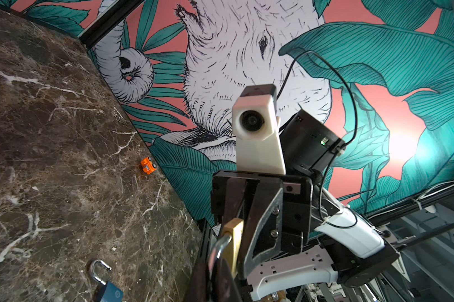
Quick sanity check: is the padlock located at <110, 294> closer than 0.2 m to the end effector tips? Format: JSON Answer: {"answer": false}
